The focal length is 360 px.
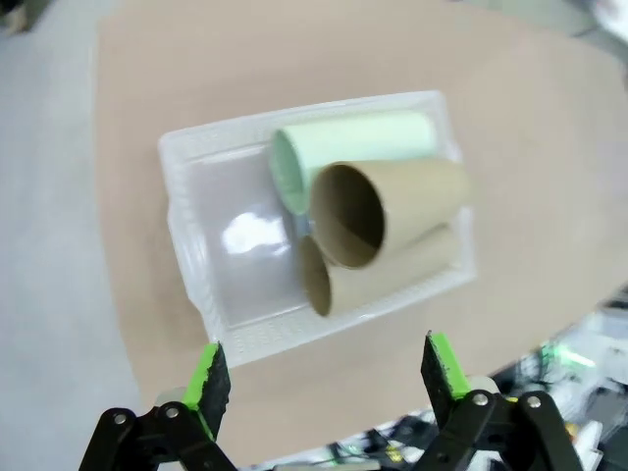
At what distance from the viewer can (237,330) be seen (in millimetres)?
379

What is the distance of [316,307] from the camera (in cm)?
37.1

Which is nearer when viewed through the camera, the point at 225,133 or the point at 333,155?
the point at 333,155

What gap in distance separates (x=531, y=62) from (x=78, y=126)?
1191mm

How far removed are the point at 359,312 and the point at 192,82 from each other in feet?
1.046

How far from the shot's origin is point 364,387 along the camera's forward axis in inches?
16.79

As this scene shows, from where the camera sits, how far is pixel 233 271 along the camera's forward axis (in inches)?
14.80

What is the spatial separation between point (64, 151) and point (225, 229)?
0.884 meters

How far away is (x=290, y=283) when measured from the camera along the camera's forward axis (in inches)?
15.53

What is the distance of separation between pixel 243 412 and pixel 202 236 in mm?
211

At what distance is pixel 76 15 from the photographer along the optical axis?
823 mm

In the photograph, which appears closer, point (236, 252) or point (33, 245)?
point (236, 252)

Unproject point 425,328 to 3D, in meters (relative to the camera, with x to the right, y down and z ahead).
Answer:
(0.149, 0.117, 0.450)

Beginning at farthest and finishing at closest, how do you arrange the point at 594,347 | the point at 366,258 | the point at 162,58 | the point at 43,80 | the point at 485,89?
the point at 43,80 > the point at 594,347 > the point at 485,89 > the point at 162,58 > the point at 366,258

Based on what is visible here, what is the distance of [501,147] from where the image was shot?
477 mm

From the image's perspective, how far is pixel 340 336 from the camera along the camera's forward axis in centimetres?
41.6

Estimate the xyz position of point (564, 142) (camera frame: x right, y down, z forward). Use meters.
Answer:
(0.467, -0.182, 0.527)
